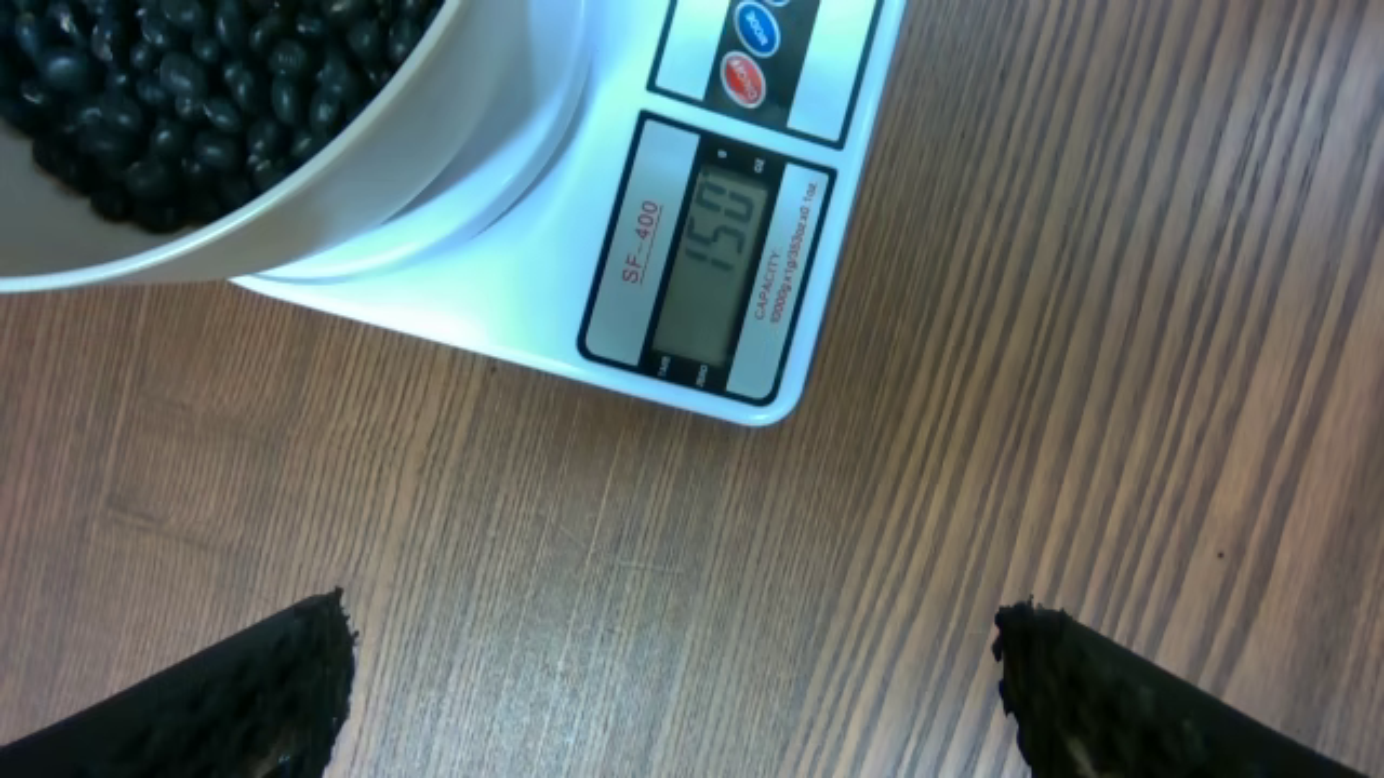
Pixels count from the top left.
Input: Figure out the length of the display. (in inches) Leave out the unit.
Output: 2.0
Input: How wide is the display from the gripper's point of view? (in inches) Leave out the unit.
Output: 0.8
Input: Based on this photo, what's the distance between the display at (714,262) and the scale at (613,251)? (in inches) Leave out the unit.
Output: 1.1
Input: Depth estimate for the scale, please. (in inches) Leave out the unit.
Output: 7.3
